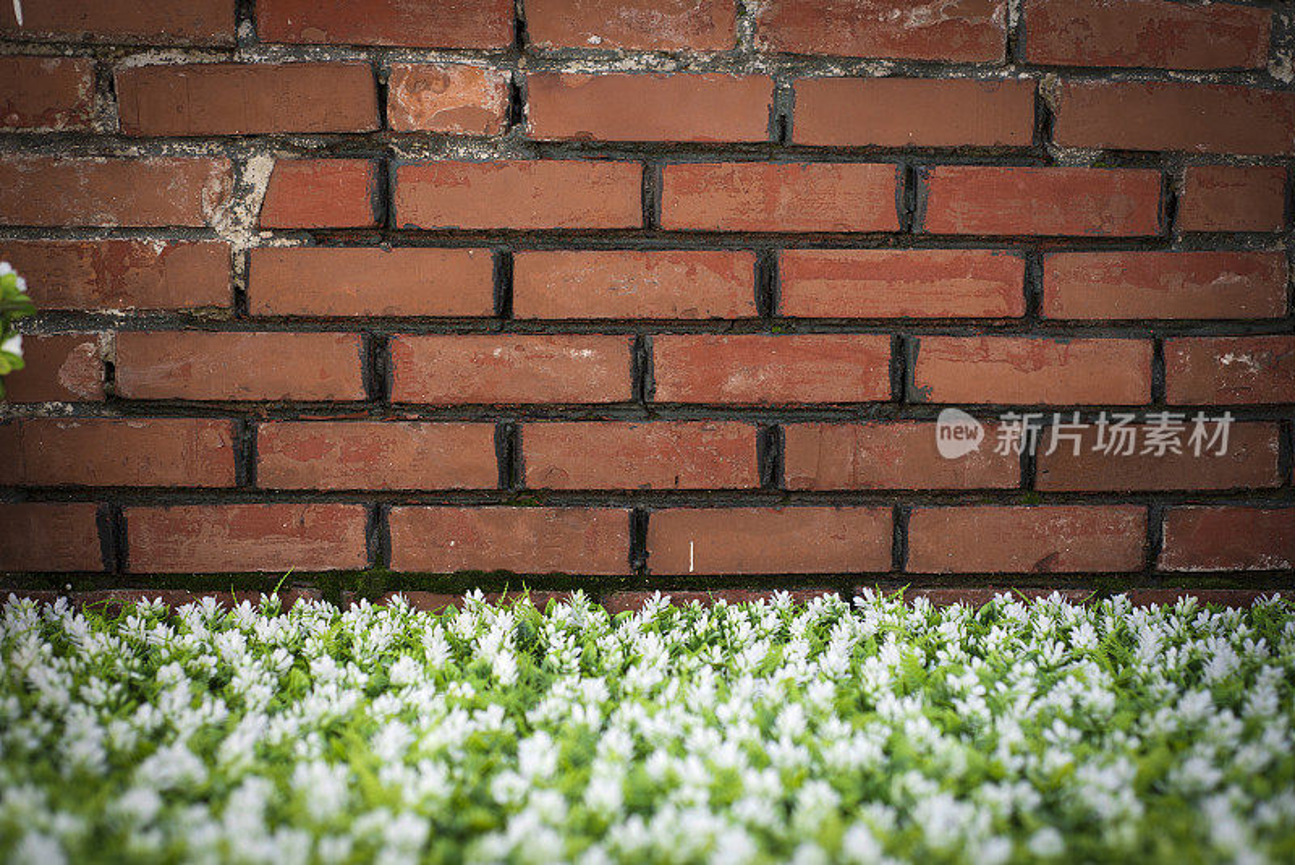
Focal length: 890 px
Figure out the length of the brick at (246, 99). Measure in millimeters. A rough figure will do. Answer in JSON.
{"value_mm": 215}
